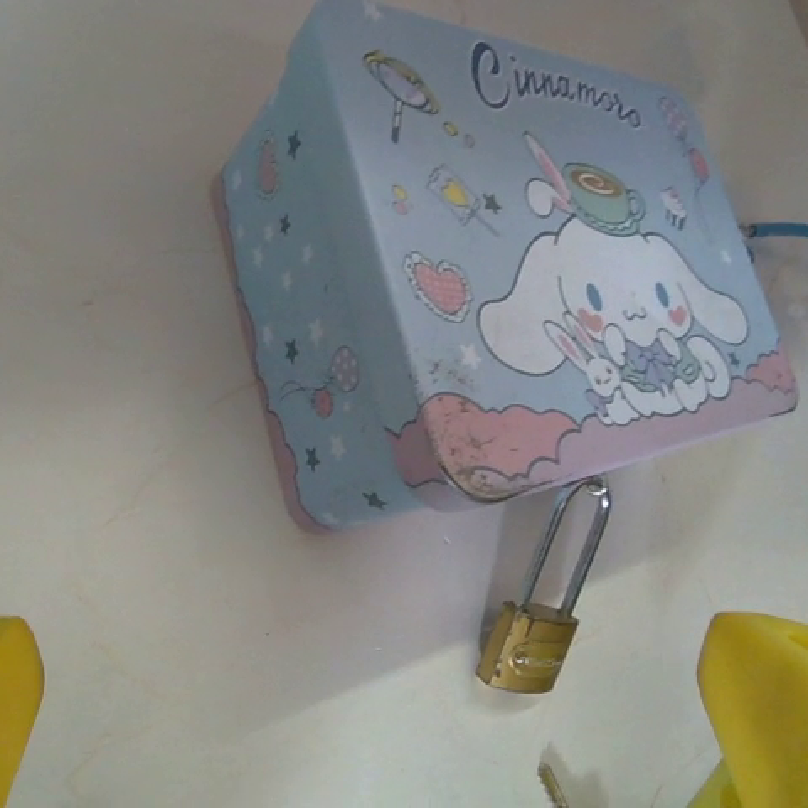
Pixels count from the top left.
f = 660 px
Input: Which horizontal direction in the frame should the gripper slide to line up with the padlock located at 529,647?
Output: Right.
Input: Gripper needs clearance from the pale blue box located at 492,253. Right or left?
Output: Left.
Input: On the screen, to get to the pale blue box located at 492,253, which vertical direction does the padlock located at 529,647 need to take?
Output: Up.
